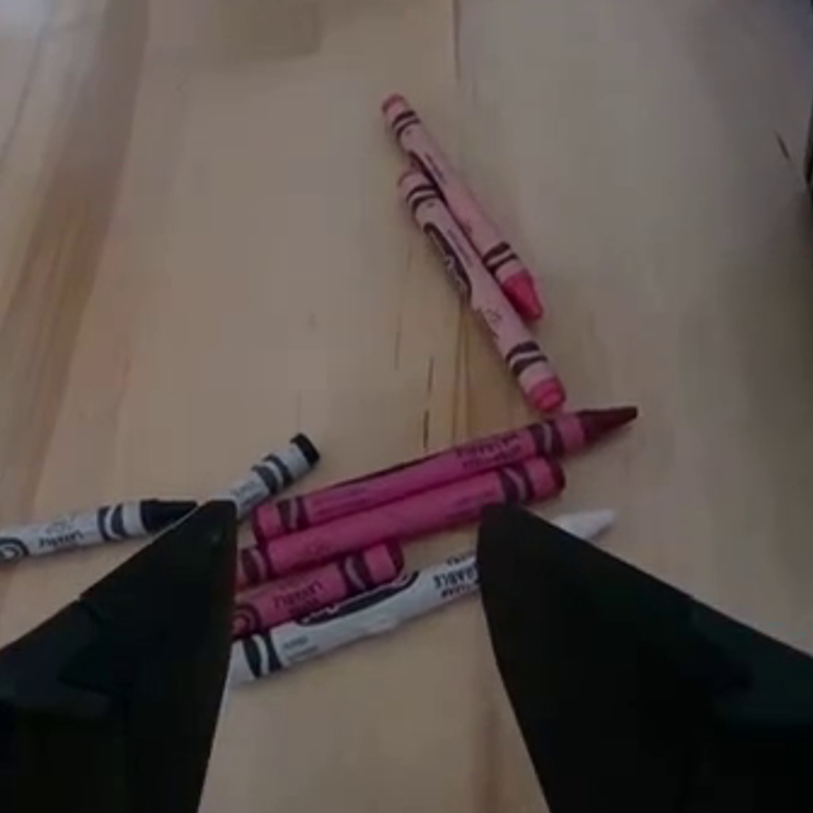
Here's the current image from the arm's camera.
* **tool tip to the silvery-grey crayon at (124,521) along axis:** 0.073 m
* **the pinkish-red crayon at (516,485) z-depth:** 0.173 m
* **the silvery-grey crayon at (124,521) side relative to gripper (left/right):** left
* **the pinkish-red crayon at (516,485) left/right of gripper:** right
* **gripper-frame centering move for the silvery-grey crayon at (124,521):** 0.051 m left, then 0.036 m down
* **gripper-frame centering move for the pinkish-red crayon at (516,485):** 0.039 m right, then 0.020 m down
